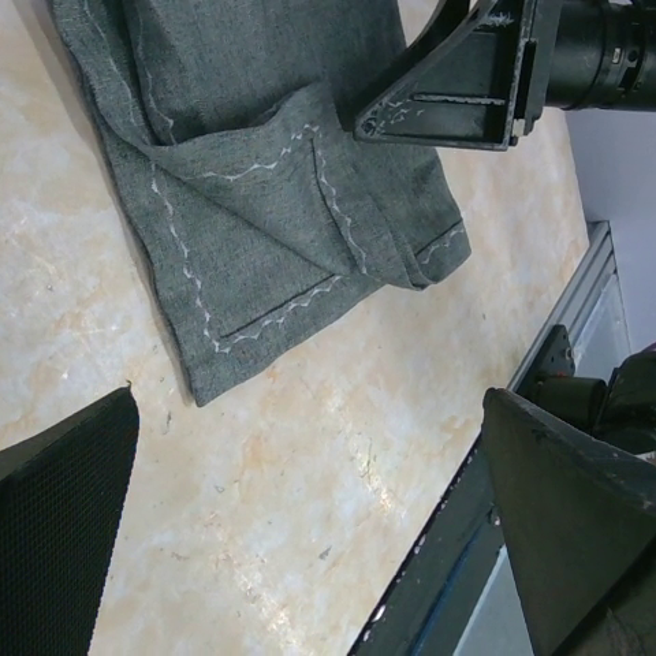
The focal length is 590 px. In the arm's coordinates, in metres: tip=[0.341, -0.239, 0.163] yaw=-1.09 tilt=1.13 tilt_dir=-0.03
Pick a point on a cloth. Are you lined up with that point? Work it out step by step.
Cloth: at (290, 217)
Spot straight below the gripper: (63, 381)
Gap right in the picture ≈ 0.119 m
Gap up in the picture ≈ 0.087 m
Picture right, in the arm's axes = (cos(yaw), sin(yaw)) = (cos(-1.09), sin(-1.09)) = (0.462, -0.887)
Picture up, in the arm's axes = (-sin(yaw), cos(yaw)) = (0.887, 0.462)
Move = gap right × picture right + gap up × picture up = 0.119 × (0.462, -0.887) + 0.087 × (0.887, 0.462) = (0.132, -0.065) m
Goal = tip + move = (0.341, -0.239) + (0.132, -0.065) = (0.473, -0.304) m
Length of the move = √(0.132² + (-0.065)²) = 0.147 m
Lined up (within 0.02 m)? 0.147 ≥ 0.02, so no
